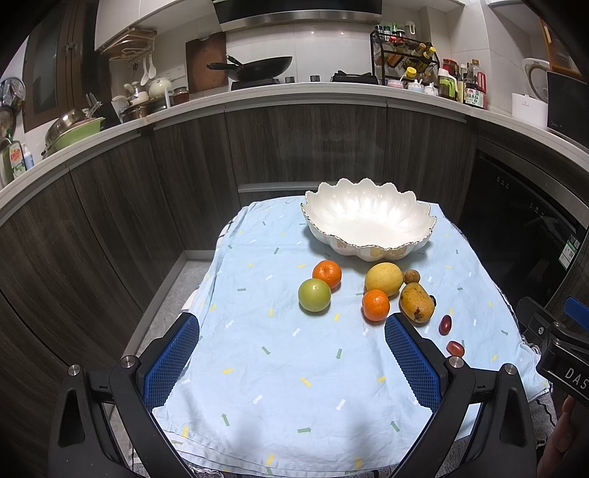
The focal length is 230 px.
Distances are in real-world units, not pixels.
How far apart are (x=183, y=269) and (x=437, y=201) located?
1.294m

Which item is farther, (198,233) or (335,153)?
(198,233)

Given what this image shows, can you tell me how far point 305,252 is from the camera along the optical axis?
16.90 inches

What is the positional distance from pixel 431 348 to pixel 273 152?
82.4 centimetres

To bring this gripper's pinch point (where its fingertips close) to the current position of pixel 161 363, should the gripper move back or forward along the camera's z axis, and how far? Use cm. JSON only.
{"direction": "back", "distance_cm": 6.4}

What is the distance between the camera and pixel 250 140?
0.756 metres

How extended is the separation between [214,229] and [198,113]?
1.779 feet

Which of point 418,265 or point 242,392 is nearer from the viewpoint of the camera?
point 242,392

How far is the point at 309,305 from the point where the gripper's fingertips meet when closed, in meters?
0.179

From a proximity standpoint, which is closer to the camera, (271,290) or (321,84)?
(271,290)

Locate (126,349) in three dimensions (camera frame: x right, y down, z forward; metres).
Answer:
(-0.647, 0.386, 0.642)

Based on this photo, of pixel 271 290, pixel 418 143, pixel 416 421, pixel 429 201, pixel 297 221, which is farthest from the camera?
pixel 429 201

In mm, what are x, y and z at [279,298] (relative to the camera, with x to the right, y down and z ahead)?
(-20, 74, 344)

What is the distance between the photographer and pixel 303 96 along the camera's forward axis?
0.638m

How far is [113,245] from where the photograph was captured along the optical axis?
0.627 m

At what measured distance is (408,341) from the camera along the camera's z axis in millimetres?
80

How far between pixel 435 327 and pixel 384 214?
312mm

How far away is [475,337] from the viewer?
0.239 metres

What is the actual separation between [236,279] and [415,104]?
81.2 centimetres

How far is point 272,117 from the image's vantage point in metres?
0.694

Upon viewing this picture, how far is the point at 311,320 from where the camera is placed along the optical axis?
0.310 metres

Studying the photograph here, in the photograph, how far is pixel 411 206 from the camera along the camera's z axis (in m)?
0.469

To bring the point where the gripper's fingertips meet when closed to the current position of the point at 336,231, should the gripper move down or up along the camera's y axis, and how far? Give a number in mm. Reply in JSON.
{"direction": "up", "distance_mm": 76}

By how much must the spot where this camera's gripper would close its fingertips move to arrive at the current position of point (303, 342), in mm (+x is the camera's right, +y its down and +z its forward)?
(16, 86, 151)

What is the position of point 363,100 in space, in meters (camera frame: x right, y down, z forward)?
(0.243, -0.515, 0.620)

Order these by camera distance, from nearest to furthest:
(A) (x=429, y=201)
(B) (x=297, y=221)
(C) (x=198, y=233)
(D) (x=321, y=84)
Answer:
(B) (x=297, y=221)
(D) (x=321, y=84)
(A) (x=429, y=201)
(C) (x=198, y=233)

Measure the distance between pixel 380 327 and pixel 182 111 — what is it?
91.6 cm
